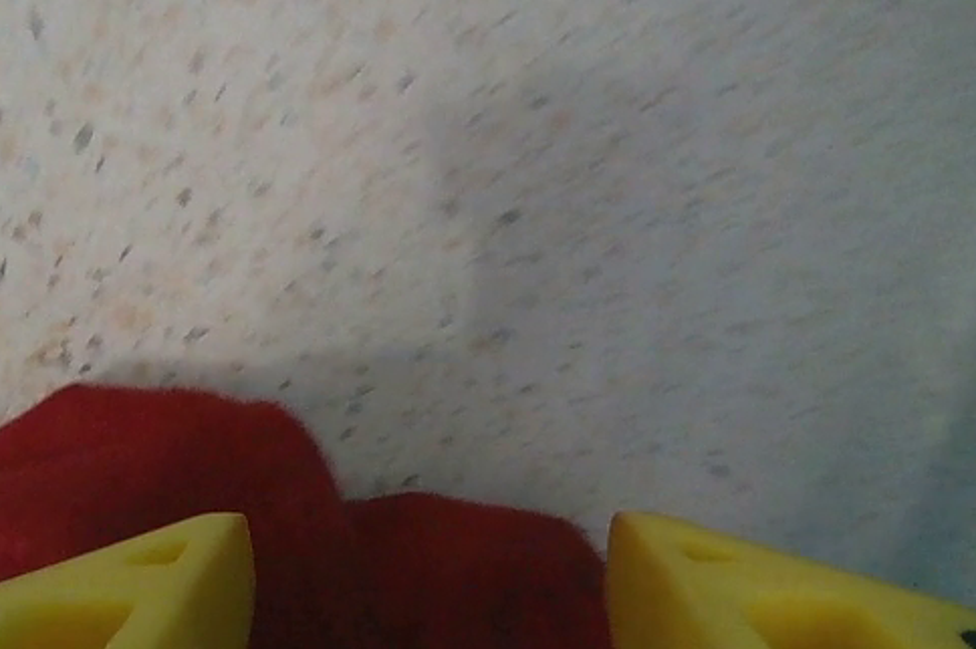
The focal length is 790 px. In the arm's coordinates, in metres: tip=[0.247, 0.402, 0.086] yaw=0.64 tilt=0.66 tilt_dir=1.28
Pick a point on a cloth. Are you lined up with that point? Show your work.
Cloth: pixel (416, 611)
Where the gripper would land, going straight down: (256, 429)
Offset right in the image ≈ 0.029 m
Offset up in the image ≈ -0.039 m
Image right, in the arm's axes = (cos(yaw), sin(yaw)) = (cos(0.64), sin(0.64)) = (0.802, 0.597)
Image up, in the arm's axes = (-sin(yaw), cos(yaw)) = (-0.597, 0.802)
Move = offset right × image right + offset up × image up = 0.029 × (0.802, 0.597) + (-0.039) × (-0.597, 0.802) = (0.047, -0.014) m
Target = tip + move = (0.247, 0.402) + (0.047, -0.014) = (0.294, 0.388) m
Length of the move = √(0.047² + (-0.014)²) = 0.049 m
Lined up (within 0.02 m)? 0.049 ≥ 0.02, so no
